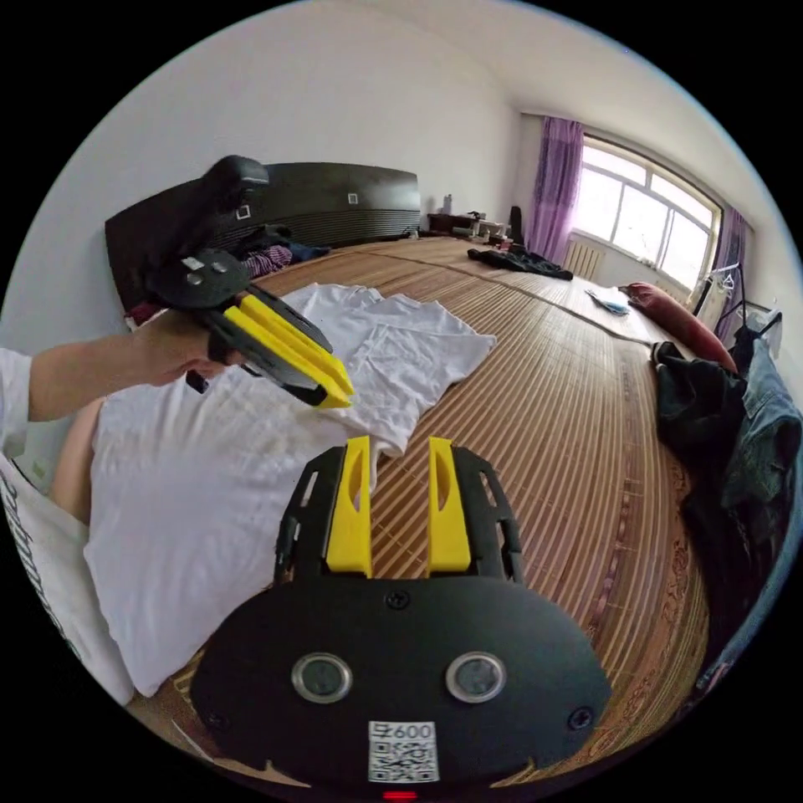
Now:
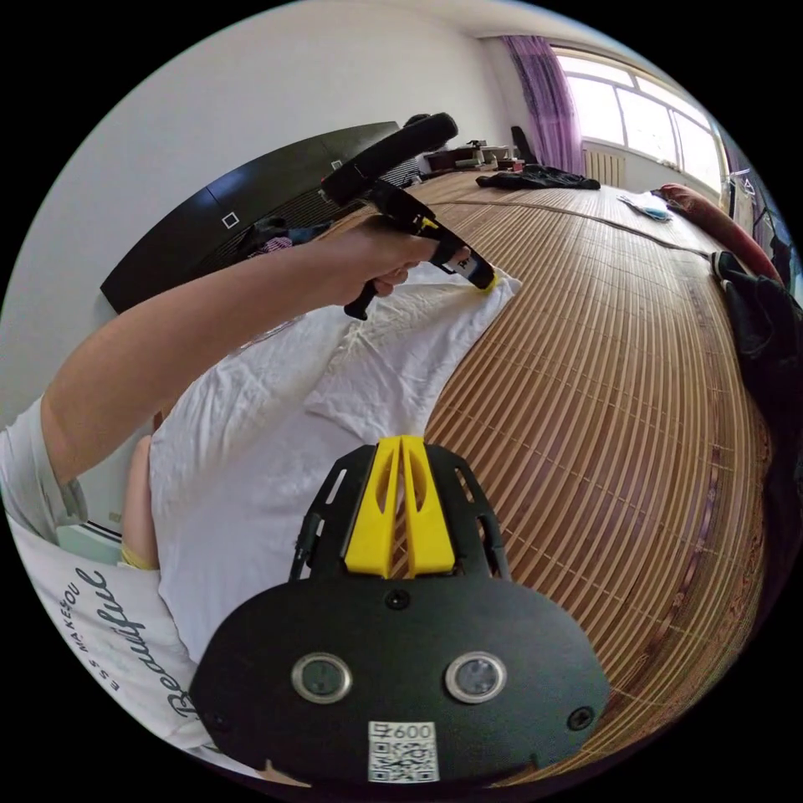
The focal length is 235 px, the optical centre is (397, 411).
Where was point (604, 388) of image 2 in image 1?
[539, 430]
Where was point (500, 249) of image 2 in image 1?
[476, 316]
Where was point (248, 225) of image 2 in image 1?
[258, 223]
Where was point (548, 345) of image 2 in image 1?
[501, 394]
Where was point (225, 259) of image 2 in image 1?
[224, 247]
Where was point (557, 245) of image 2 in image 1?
[522, 322]
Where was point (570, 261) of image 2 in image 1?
[529, 336]
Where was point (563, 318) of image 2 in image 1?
[515, 378]
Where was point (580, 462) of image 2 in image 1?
[518, 476]
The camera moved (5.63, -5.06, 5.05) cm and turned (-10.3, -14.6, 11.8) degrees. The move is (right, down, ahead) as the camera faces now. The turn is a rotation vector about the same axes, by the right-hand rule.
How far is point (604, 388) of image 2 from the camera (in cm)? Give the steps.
In image 1: (539, 430)
Lens distortion: too large to triangulate
Depth ≈ 20.0 cm
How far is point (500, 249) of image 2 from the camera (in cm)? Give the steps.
In image 1: (476, 316)
Lens distortion: too large to triangulate
Depth ≈ 39.1 cm
